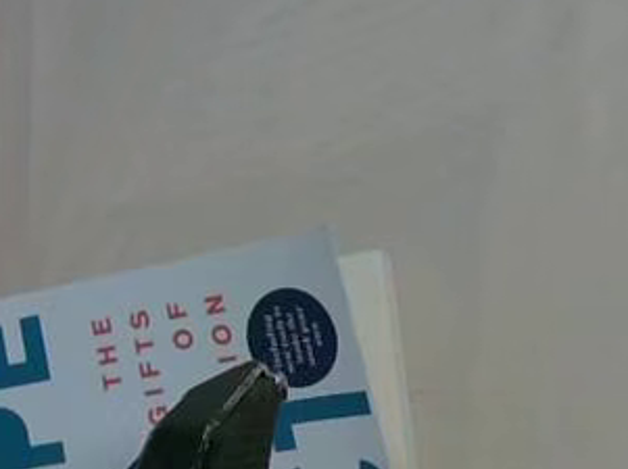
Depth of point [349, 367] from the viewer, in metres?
Estimated at 0.286 metres.

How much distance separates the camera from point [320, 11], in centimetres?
43.8 centimetres from the camera.

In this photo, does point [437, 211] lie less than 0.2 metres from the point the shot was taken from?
no

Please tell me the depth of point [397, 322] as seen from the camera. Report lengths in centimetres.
Point [397, 322] sits about 34.5 centimetres away.

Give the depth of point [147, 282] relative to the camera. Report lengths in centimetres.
Around 31.9 centimetres.

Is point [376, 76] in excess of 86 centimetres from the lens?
no

